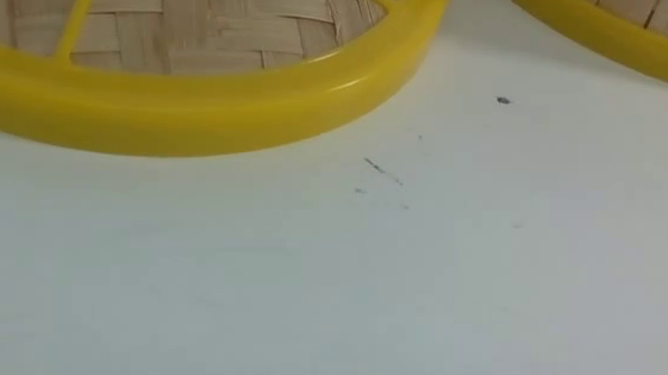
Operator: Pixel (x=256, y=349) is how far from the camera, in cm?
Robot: 26 cm.
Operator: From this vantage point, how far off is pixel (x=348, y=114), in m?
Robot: 0.34 m.
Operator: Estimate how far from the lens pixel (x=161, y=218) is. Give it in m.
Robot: 0.29 m.
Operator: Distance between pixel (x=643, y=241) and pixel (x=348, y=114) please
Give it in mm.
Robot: 94 mm.
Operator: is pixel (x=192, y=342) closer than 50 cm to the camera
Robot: Yes.
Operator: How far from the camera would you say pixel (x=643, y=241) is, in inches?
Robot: 13 in.
